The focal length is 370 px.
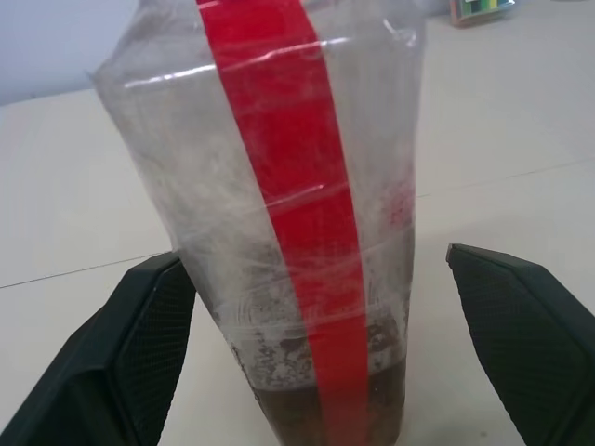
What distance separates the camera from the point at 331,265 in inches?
2.67

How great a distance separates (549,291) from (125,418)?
7.8 centimetres

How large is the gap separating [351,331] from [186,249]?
0.120 ft

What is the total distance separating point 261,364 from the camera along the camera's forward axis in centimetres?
8.1

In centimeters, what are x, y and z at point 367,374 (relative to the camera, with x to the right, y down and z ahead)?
(1.6, 3.5, 8.4)

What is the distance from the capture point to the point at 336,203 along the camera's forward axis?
6.1 cm

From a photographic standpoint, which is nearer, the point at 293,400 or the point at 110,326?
the point at 110,326

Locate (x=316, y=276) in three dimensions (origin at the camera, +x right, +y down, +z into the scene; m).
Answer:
(0.003, 0.010, 0.068)

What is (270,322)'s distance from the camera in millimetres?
73

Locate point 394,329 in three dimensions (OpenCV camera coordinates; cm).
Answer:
(2.2, 2.4, 8.3)

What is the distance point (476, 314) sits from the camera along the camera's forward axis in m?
0.088

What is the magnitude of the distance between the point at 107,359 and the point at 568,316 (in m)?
0.075

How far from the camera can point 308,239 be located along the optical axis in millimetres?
64

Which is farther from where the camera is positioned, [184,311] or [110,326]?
[184,311]

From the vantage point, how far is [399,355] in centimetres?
8.9

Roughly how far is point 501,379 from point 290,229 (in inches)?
2.22

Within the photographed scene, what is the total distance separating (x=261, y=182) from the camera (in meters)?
0.060

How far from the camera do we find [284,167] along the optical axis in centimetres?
5.9

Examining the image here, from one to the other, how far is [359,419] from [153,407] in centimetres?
5.4
